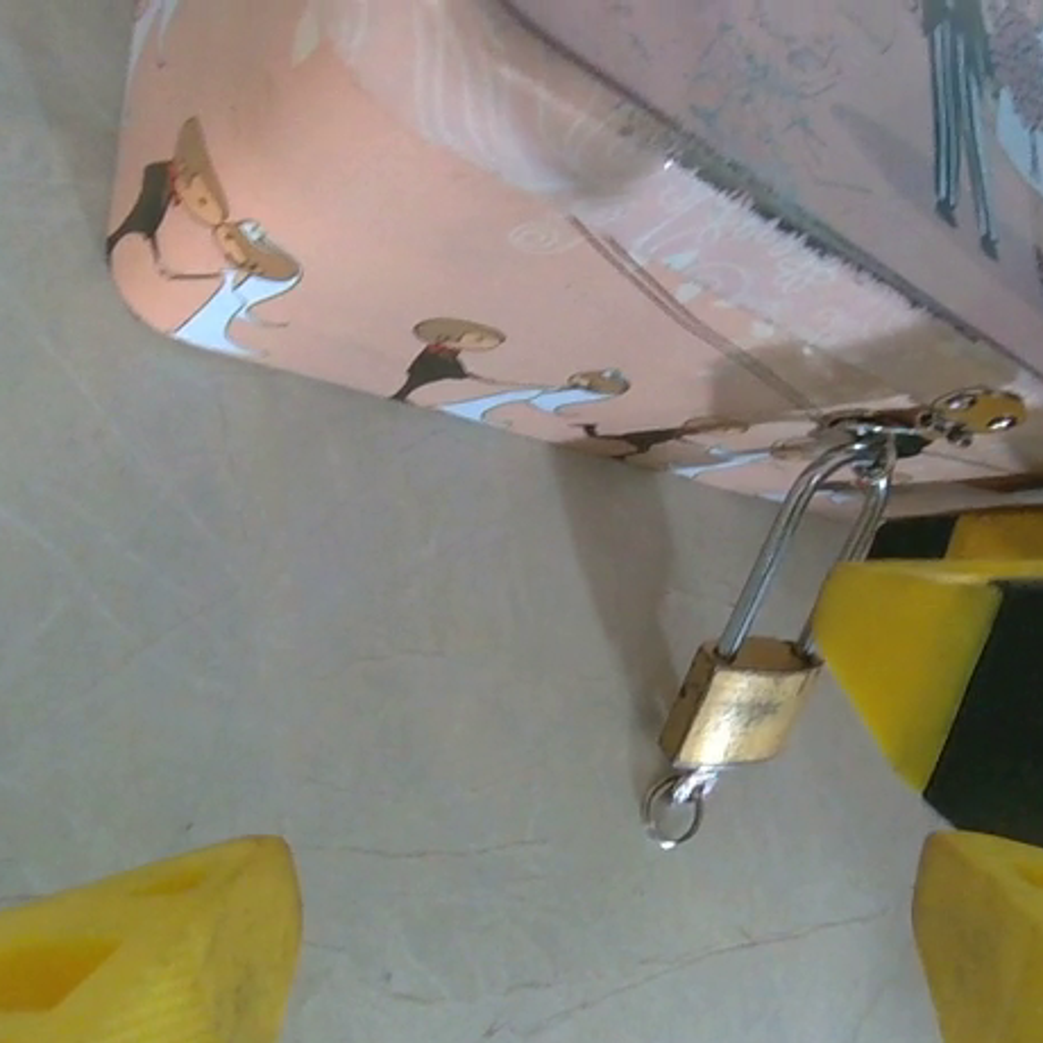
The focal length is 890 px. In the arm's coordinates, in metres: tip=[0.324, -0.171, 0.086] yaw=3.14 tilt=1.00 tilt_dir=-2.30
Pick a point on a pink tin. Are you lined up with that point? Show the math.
Pink tin: at (565, 250)
Where the gripper would land if it went straight down: (297, 842)
Offset right in the image ≈ -0.003 m
Offset up in the image ≈ 0.073 m
Image right, in the arm's axes = (cos(yaw), sin(yaw)) = (cos(3.14), sin(3.14)) = (-1.000, 0.002)
Image up, in the arm's axes = (-sin(yaw), cos(yaw)) = (-0.002, -1.000)
Move = offset right × image right + offset up × image up = -0.003 × (-1.000, 0.002) + 0.073 × (-0.002, -1.000) = (0.003, -0.073) m
New position = tip + move = (0.324, -0.171) + (0.003, -0.073) = (0.327, -0.244) m
Distance to move = √(0.003² + (-0.073)²) = 0.073 m
Lined up (within 0.02 m)? 0.073 ≥ 0.02, so no
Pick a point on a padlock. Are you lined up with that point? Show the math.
Padlock: at (742, 704)
Where the gripper would land if it went straight down: (297, 842)
Offset right in the image ≈ 0.082 m
Offset up in the image ≈ 0.023 m
Image right, in the arm's axes = (cos(yaw), sin(yaw)) = (cos(3.14), sin(3.14)) = (-1.000, 0.002)
Image up, in the arm's axes = (-sin(yaw), cos(yaw)) = (-0.002, -1.000)
Move = offset right × image right + offset up × image up = 0.082 × (-1.000, 0.002) + 0.023 × (-0.002, -1.000) = (-0.082, -0.023) m
New position = tip + move = (0.324, -0.171) + (-0.082, -0.023) = (0.242, -0.194) m
Distance to move = √((-0.082)² + (-0.023)²) = 0.085 m
Lined up (within 0.02 m)? 0.085 ≥ 0.02, so no
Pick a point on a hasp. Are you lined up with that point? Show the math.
Hasp: at (933, 418)
Where the gripper would land if it went straight down: (297, 842)
Offset right in the image ≈ 0.082 m
Offset up in the image ≈ 0.072 m
Image right, in the arm's axes = (cos(yaw), sin(yaw)) = (cos(3.14), sin(3.14)) = (-1.000, 0.002)
Image up, in the arm's axes = (-sin(yaw), cos(yaw)) = (-0.002, -1.000)
Move = offset right × image right + offset up × image up = 0.082 × (-1.000, 0.002) + 0.072 × (-0.002, -1.000) = (-0.082, -0.072) m
New position = tip + move = (0.324, -0.171) + (-0.082, -0.072) = (0.242, -0.243) m
Distance to move = √((-0.082)² + (-0.072)²) = 0.109 m
Lined up (within 0.02 m)? 0.109 ≥ 0.02, so no
